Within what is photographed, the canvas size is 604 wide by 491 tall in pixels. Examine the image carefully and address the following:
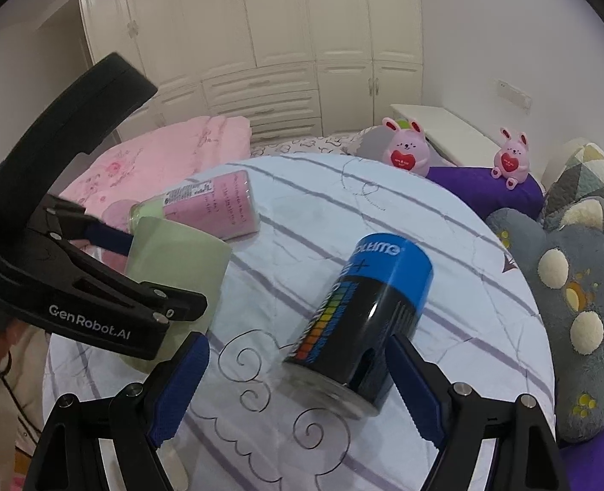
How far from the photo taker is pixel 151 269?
0.468ft

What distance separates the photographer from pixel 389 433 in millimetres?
129

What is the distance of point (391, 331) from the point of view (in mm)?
129

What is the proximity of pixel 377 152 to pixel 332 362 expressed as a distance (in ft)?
3.56

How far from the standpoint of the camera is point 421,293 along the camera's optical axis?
153mm

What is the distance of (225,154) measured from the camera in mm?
1007

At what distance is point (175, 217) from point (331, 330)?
0.603ft

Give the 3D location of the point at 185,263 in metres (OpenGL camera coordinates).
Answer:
(-0.071, -0.010, -0.149)

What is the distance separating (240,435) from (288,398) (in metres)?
0.04

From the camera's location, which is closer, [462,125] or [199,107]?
[462,125]

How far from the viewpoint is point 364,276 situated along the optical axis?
151 mm

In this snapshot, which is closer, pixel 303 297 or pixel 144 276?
pixel 144 276

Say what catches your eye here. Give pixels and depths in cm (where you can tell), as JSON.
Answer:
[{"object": "cup", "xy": [181, 265], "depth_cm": 14.8}, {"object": "pink blanket", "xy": [151, 163], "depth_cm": 90.0}, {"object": "grey plush cushion", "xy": [577, 299]}]

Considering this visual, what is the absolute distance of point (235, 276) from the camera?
9.35 inches

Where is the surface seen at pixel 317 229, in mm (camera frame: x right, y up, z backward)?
(16, 17, -272)

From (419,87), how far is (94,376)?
2224 mm

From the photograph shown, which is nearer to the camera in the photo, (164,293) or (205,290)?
(164,293)

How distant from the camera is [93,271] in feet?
0.30
